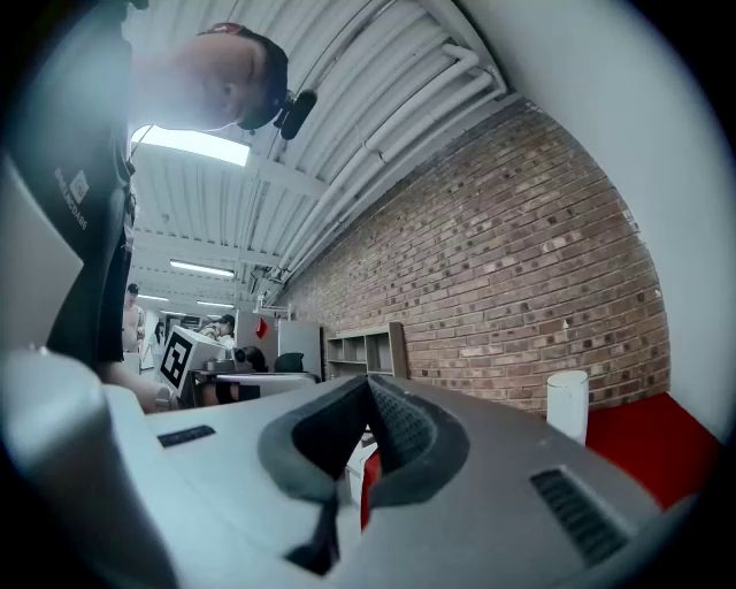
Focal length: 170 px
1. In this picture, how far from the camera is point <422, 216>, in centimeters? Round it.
115
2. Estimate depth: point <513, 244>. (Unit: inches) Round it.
28
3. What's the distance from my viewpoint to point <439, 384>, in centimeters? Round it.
92
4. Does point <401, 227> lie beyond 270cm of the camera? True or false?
false
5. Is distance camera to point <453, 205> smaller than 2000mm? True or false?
true
